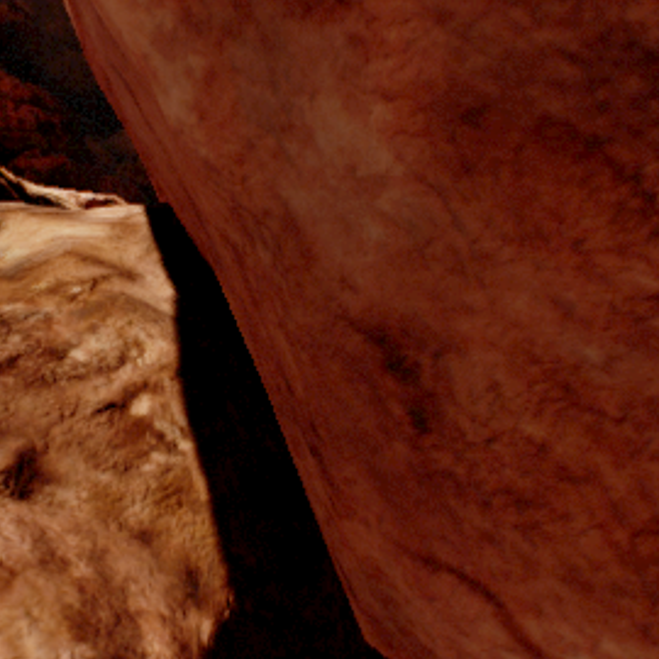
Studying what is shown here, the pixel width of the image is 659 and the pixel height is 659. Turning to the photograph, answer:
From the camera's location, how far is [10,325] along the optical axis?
664 centimetres

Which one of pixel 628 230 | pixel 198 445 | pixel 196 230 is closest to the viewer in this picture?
pixel 628 230

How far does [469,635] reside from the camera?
4.16 meters

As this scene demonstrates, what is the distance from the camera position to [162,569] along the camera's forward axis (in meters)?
5.80

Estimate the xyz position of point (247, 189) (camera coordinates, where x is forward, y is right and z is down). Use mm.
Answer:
(4134, -463, -741)

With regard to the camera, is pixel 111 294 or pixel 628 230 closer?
pixel 628 230

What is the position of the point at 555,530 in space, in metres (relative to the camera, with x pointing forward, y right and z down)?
(3.68, 0.98, 0.91)

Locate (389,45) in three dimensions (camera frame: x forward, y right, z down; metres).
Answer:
(3.07, 0.20, -1.09)

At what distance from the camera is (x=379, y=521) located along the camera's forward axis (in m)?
4.24

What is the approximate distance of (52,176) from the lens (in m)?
20.2

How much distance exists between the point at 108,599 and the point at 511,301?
369cm

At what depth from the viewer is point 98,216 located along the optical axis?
8.62 metres

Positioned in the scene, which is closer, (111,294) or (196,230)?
(196,230)

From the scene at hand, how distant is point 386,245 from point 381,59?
83cm

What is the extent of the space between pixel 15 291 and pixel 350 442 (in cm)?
417

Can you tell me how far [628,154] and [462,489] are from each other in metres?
1.72

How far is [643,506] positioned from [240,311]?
113 inches

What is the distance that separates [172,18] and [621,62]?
6.75 feet

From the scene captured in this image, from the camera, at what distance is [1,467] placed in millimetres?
6005

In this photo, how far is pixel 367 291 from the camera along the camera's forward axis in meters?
3.74

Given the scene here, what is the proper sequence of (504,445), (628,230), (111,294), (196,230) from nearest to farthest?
(628,230) < (504,445) < (196,230) < (111,294)

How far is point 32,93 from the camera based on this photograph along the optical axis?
19867 millimetres

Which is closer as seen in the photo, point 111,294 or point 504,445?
point 504,445
